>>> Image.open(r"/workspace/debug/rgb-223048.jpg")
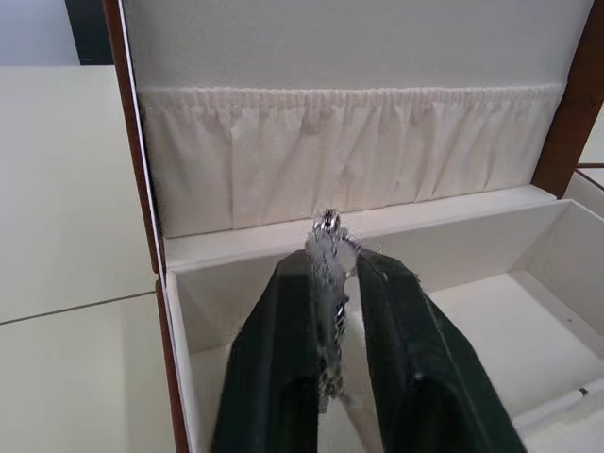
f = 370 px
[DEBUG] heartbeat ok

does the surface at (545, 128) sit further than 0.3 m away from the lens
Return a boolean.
False
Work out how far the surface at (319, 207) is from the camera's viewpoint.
0.172 m
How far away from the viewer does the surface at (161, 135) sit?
0.130 m
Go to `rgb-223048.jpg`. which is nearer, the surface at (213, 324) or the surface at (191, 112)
The surface at (191, 112)
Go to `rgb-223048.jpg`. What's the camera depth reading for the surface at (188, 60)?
0.124 m
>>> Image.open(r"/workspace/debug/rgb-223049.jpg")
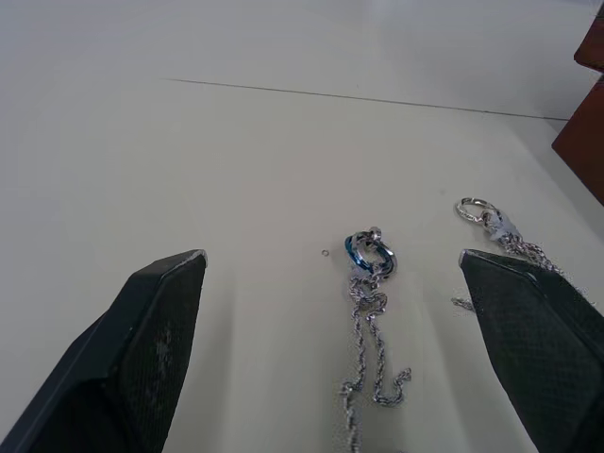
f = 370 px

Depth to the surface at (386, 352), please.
0.134 m
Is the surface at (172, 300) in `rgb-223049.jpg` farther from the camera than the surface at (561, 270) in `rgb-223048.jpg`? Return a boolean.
False
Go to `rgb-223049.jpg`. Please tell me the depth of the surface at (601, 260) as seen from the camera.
0.173 m
